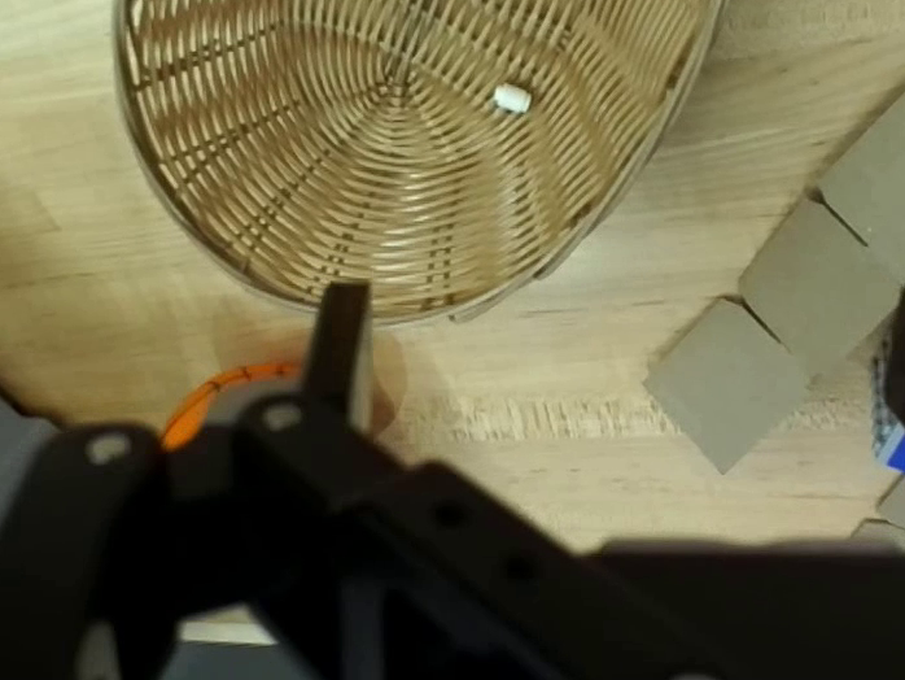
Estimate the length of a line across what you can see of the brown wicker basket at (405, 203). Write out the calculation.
Physical size ≈ 17.5 cm
Edge pixels: (116, 35), (709, 35)
Size in the image = 709 - 116 = 593 px
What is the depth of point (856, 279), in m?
0.306
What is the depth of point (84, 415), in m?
0.486
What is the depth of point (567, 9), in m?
0.305
